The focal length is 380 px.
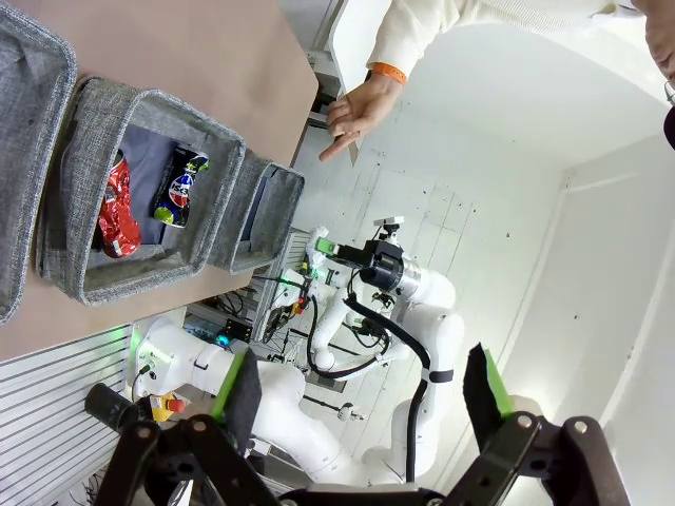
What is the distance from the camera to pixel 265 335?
2.116 m

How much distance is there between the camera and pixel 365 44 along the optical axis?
1312 millimetres

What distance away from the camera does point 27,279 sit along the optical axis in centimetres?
30.8

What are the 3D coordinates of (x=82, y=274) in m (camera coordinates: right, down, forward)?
(-0.238, 0.015, 0.298)

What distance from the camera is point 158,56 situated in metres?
0.385

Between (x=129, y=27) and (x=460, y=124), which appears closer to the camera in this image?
(x=129, y=27)

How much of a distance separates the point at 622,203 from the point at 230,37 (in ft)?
8.971

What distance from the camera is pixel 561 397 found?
2265 millimetres

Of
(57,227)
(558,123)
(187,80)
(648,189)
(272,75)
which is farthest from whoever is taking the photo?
(558,123)

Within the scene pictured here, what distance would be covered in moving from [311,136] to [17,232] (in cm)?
370.4

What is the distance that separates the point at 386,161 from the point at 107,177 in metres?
3.536

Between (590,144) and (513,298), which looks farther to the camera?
(513,298)

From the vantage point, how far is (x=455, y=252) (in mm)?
3610

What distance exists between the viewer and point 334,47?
1003mm

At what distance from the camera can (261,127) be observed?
755 mm

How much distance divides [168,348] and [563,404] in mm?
2516

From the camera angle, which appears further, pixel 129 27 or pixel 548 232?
pixel 548 232

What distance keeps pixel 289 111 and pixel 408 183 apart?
290.0cm

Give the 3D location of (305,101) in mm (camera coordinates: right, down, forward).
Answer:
(-93, -413, 952)

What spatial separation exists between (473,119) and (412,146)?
2.141 ft

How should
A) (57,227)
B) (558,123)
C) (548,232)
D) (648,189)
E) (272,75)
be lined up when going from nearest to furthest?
(57,227) → (272,75) → (648,189) → (558,123) → (548,232)

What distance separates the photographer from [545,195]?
343.4 centimetres

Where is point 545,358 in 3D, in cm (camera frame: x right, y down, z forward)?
(166.3, 81.6, 273.1)
